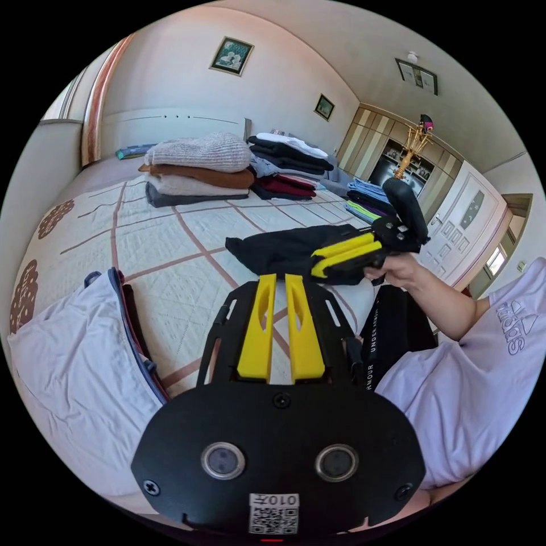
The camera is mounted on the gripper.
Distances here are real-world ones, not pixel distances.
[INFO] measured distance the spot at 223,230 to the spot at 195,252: 0.133 metres
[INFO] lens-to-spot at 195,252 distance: 0.375 metres
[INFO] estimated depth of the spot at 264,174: 0.666 metres
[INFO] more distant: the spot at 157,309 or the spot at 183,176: the spot at 183,176
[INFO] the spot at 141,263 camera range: 0.300 metres
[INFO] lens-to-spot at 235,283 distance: 0.339 metres
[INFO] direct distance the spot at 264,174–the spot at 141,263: 0.646 metres
